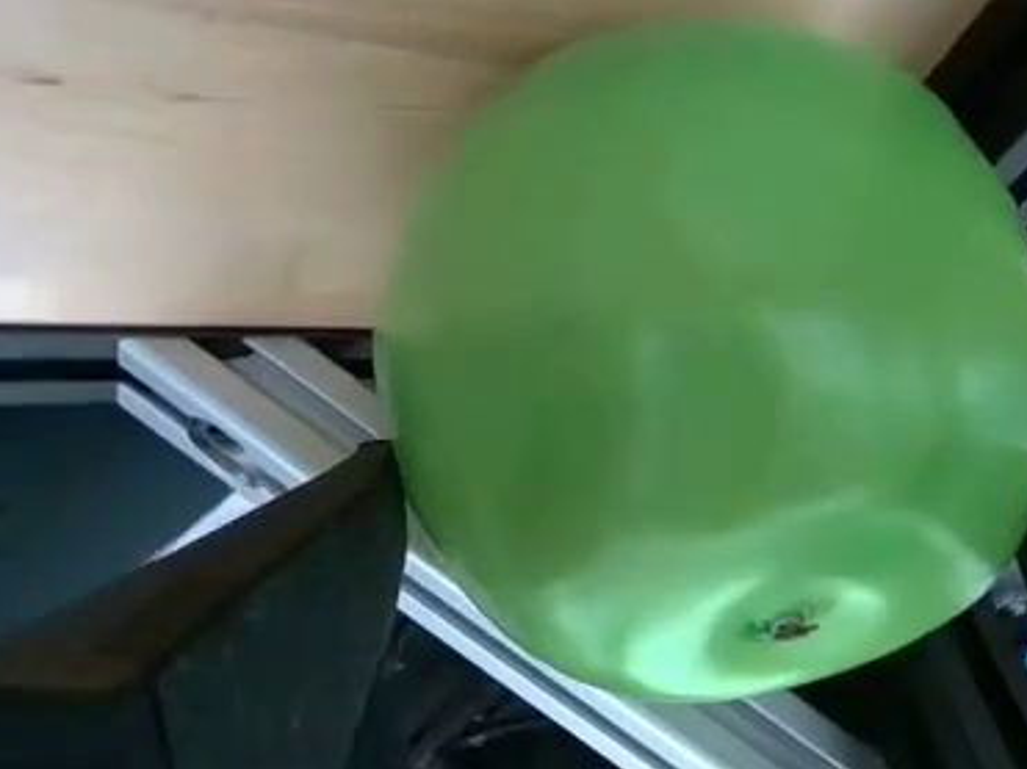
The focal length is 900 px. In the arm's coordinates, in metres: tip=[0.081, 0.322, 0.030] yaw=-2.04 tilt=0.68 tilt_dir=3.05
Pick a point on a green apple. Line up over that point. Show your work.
Green apple: at (710, 347)
Where the gripper would land: (722, 478)
Offset right in the image ≈ -0.005 m
Offset up in the image ≈ 0.036 m
Image right, in the arm's axes = (cos(yaw), sin(yaw)) = (cos(-2.04), sin(-2.04)) = (-0.452, -0.892)
Image up, in the arm's axes = (-sin(yaw), cos(yaw)) = (0.892, -0.452)
Move = offset right * image right + offset up * image up = -0.005 * (-0.452, -0.892) + 0.036 * (0.892, -0.452) = (0.034, -0.012) m
New position = tip + move = (0.081, 0.322) + (0.034, -0.012) = (0.115, 0.310) m
Length of the move = sqrt(0.034^2 + (-0.012)^2) = 0.036 m
Lined up to begin with (within 0.02 m)? 0.036 >= 0.02, so no
